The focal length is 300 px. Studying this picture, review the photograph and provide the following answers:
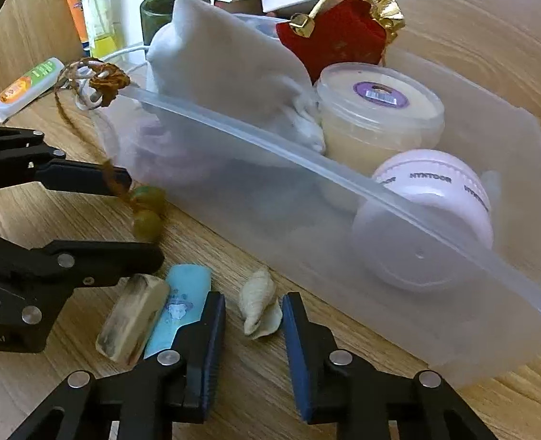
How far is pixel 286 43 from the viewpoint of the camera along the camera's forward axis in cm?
13.2

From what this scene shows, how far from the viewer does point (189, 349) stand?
7.7cm

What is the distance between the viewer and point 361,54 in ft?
0.476

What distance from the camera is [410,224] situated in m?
0.072

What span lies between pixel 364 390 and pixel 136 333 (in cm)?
8.5

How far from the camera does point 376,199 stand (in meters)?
0.072

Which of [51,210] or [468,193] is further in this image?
[51,210]

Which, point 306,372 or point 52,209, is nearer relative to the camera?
point 306,372

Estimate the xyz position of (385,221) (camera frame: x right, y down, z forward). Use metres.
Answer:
(0.032, 0.000, 0.078)

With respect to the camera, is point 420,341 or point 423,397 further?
point 420,341

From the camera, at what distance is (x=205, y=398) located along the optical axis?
2.42 inches

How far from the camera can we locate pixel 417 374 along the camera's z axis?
0.066 meters

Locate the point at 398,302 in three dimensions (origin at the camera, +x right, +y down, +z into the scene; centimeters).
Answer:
(4.7, 2.9, 9.7)

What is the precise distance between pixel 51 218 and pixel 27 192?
0.049 m

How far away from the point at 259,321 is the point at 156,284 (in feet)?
0.152

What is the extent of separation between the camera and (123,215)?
0.159 metres

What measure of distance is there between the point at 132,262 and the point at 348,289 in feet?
0.296

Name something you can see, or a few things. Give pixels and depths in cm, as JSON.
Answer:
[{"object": "small cream spiral seashell", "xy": [261, 309], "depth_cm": 12.3}]
